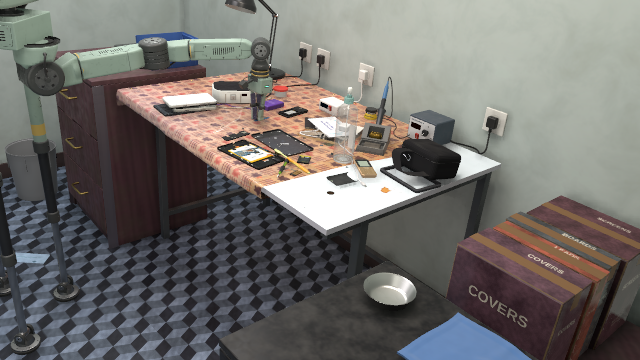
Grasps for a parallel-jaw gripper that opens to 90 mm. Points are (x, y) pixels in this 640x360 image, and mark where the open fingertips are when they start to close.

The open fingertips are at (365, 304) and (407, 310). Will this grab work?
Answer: Yes

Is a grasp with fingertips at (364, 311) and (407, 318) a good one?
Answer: No

